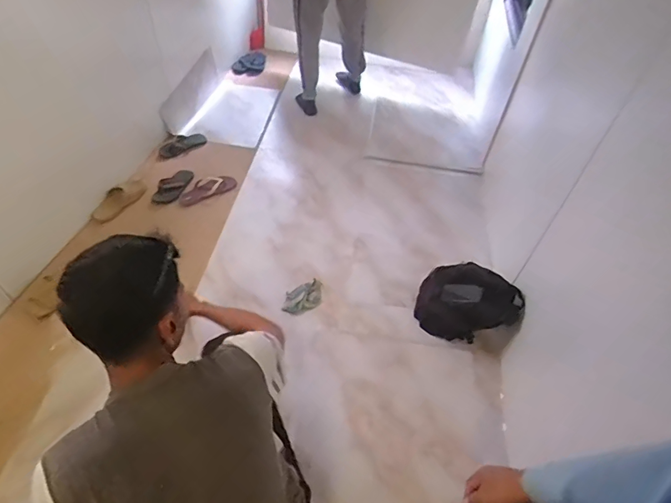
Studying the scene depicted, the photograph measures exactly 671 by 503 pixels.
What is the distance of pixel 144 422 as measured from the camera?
750mm

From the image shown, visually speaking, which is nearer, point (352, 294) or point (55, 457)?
point (55, 457)

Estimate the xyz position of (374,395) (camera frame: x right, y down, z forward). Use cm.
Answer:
(13.9, 51.0, 157.2)

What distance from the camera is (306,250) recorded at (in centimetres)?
213.9

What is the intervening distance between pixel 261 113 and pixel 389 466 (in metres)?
2.150

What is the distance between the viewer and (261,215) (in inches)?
80.66

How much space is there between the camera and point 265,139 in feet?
8.662

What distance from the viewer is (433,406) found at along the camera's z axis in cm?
156.5

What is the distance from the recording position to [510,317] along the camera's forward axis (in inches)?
63.78

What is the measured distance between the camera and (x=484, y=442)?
148.8 centimetres

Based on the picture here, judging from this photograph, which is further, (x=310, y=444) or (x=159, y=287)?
(x=310, y=444)

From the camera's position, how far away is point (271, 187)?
2.299 metres

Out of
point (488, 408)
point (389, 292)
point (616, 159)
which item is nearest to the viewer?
point (616, 159)

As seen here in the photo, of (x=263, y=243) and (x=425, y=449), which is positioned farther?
(x=263, y=243)

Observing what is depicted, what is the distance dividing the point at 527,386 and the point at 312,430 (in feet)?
2.934

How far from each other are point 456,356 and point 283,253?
829 mm

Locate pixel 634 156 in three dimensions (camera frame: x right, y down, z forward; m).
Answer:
(0.721, -0.228, 1.067)

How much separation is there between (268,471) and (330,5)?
2555mm

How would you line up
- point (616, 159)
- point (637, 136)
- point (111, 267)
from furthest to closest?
point (616, 159) > point (637, 136) > point (111, 267)

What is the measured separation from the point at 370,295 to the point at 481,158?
3.850ft

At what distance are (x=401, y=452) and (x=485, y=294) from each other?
0.633m

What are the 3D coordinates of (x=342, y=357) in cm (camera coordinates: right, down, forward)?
(2.5, 39.0, 162.4)

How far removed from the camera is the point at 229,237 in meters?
1.895
